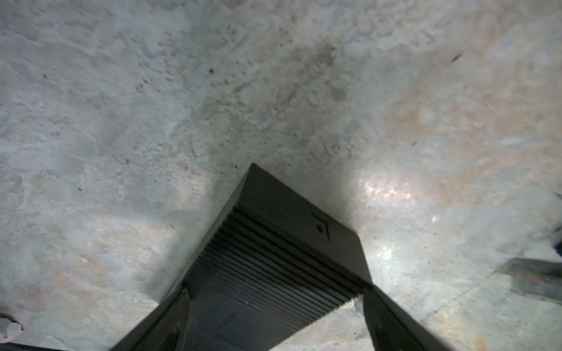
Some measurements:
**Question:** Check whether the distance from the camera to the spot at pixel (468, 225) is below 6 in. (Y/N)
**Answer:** Y

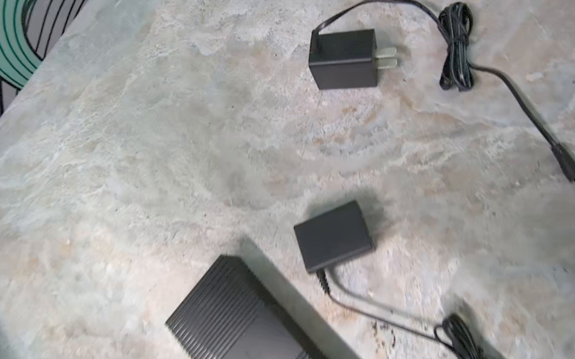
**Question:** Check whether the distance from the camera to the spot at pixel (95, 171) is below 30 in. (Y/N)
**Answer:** Y

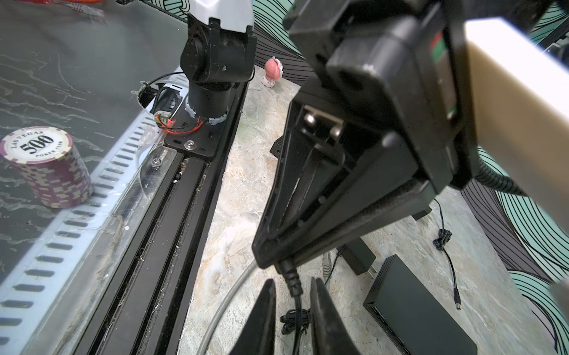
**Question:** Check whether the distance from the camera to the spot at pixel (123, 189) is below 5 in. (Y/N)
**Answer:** N

